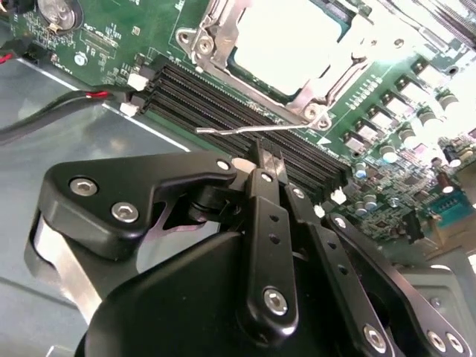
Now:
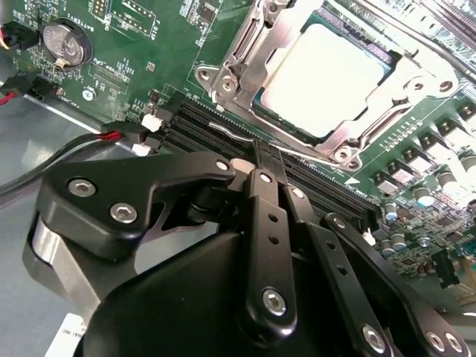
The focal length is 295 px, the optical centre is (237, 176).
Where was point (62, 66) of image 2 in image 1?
[55, 30]
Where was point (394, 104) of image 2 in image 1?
[354, 62]
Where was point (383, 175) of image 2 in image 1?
[350, 133]
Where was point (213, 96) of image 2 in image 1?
[192, 57]
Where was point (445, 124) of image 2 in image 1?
[402, 81]
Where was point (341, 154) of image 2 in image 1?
[310, 112]
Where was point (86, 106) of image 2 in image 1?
[78, 72]
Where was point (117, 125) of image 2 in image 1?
[106, 87]
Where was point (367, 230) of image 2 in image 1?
[339, 188]
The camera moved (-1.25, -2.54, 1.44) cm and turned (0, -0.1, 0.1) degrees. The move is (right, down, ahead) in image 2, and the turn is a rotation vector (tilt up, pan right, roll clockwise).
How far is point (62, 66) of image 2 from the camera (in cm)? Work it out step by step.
In image 1: (55, 30)
Lens distortion: small
With the camera's turn undone = (55, 30) rotated by (0, 0.1, -0.1) degrees = (55, 30)
Shift in y = 30 - 66 = -36 px
Pixels from centre = 30 - 176 = -146 px
Depth = (focal length * move down - pixels from centre * move ahead) / shift = (295 * (-2.54) - (-146) * 1.44) / (-36) = (-749.3 - (-210.24)) / (-36) = -539.06 / (-36) = 15.0 cm
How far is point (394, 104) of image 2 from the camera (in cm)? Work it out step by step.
In image 1: (354, 62)
Lens distortion: small
With the camera's turn undone = (354, 62) rotated by (0, 0.1, -0.1) degrees = (354, 62)
Shift in y = 62 - 104 = -42 px
Pixels from centre = 62 - 176 = -114 px
Depth = (focal length * move down - pixels from centre * move ahead) / shift = (295 * (-2.54) - (-114) * 1.44) / (-42) = (-749.3 - (-164.16)) / (-42) = -585.14 / (-42) = 13.9 cm
